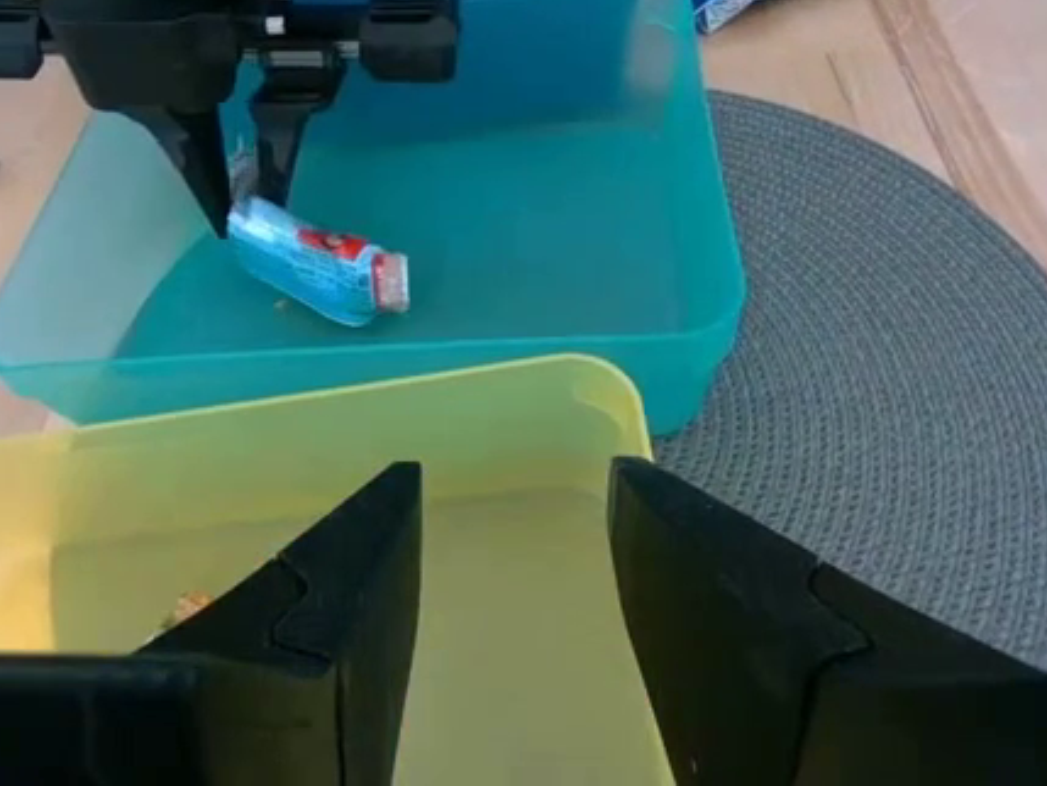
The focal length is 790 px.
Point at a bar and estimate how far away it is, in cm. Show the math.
Location: (318, 269)
Endpoints: (227, 231), (408, 304)
Span in pixels = sqrt((408 - 227)^2 + (304 - 231)^2) = 195 px
True span: about 8.0 cm
Distance = focal length * true span / span in pixels = 790 * 8.0 / 195 = 32.4 cm
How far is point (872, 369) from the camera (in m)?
0.27
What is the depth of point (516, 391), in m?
0.23
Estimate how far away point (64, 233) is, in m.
0.32
